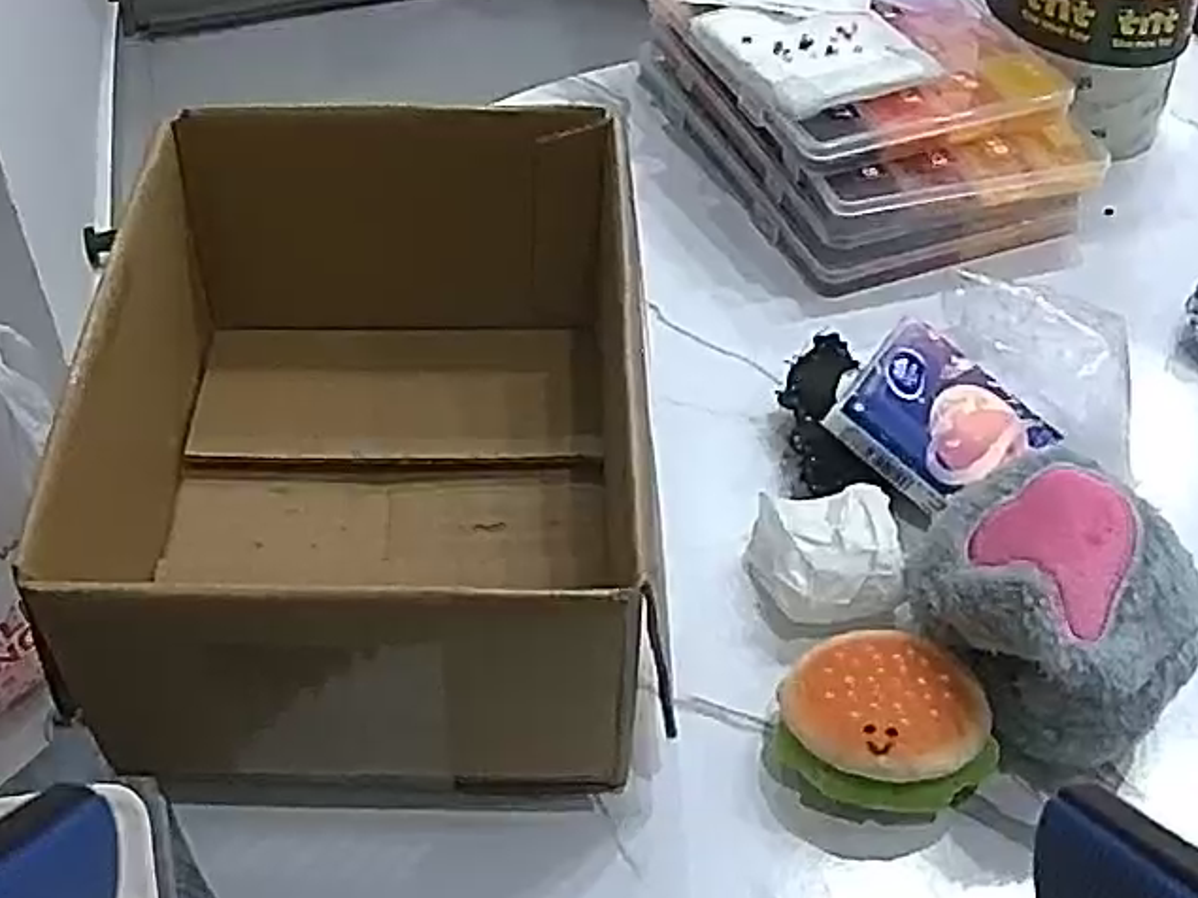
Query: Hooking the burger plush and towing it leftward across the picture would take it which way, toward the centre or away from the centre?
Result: Toward the centre
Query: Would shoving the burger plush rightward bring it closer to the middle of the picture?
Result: No
